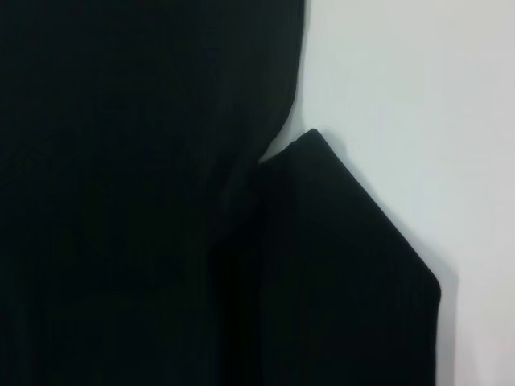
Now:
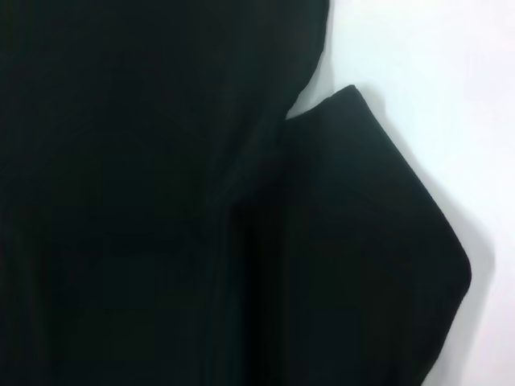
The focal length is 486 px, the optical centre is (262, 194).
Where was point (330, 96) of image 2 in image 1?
[295, 140]
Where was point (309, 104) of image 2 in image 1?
[277, 149]
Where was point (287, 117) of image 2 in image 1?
[259, 161]
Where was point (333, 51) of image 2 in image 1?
[298, 97]
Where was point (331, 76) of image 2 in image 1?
[296, 121]
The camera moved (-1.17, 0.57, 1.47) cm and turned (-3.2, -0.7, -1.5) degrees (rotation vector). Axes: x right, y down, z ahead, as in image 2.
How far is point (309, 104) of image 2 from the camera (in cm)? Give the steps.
Match in image 1: (277, 149)
Lens distortion: small
Without the rotation = (277, 149) rotated by (3.2, 0.7, 1.5) degrees = (285, 122)
Disparity in x = 285 - 309 = -24 px
Pixels from centre = 285 - 262 = 23 px
Depth = (focal length * move right - pixels from centre * move ahead) / disparity = (486 * (-1.17) - 23 * 1.47) / (-24) = (-568.62 - 33.81) / (-24) = -602.43 / (-24) = 25.1 cm
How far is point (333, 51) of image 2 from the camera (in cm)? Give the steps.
Match in image 1: (298, 97)
Lens distortion: small
Without the rotation = (298, 97) rotated by (3.2, 0.7, 1.5) degrees = (307, 69)
Disparity in x = 307 - 333 = -26 px
Pixels from centre = 307 - 262 = 45 px
Depth = (focal length * move right - pixels from centre * move ahead) / disparity = (486 * (-1.17) - 45 * 1.47) / (-26) = (-568.62 - 66.15) / (-26) = -634.77 / (-26) = 24.4 cm
